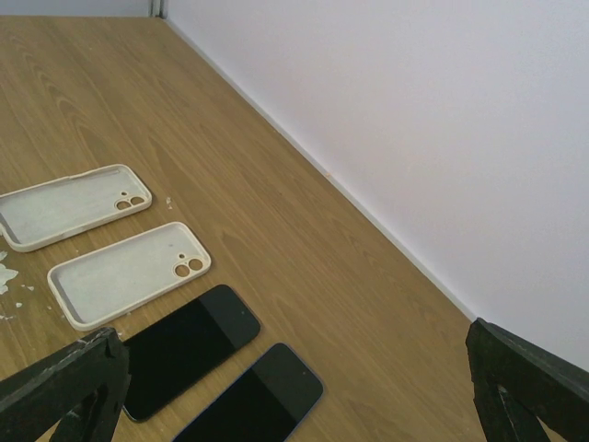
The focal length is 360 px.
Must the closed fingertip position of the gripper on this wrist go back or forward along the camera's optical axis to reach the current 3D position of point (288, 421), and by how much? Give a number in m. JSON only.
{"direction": "forward", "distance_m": 0.241}

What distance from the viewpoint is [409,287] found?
51.5cm

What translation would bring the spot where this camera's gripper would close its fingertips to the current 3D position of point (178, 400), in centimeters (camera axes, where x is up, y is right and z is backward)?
(-12.8, -10.7, -22.8)

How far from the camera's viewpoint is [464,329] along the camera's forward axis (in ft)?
1.646

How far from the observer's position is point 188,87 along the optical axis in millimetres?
637

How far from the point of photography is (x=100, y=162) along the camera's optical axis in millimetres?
462

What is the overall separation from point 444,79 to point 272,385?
0.419m

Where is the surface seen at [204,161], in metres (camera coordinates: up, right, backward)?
(0.090, -0.134, -0.531)

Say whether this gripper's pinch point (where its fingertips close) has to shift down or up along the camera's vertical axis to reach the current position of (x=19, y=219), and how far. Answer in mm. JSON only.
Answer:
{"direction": "up", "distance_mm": 36}

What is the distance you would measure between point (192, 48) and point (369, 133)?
434 millimetres

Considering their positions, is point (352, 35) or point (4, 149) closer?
point (4, 149)

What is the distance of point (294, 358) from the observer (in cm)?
38.0

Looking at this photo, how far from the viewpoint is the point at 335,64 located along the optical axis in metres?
0.559

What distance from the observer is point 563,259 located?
441 mm

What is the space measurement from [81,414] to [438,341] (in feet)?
1.549

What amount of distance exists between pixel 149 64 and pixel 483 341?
27.66 inches

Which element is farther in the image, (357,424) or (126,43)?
(126,43)

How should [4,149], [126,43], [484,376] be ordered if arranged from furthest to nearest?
[126,43], [4,149], [484,376]

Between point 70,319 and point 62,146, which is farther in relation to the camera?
point 62,146

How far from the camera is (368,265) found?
0.514 metres

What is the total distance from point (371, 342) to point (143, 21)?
74.4 cm

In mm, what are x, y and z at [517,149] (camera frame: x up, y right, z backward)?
(88, 269, -433)

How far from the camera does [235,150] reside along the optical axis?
0.572 m

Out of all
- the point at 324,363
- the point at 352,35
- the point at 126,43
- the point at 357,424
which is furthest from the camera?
the point at 126,43

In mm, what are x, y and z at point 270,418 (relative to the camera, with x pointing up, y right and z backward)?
(-183, -24, -334)

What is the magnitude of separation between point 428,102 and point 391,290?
261mm

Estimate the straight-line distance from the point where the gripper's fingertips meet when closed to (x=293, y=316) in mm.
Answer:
334
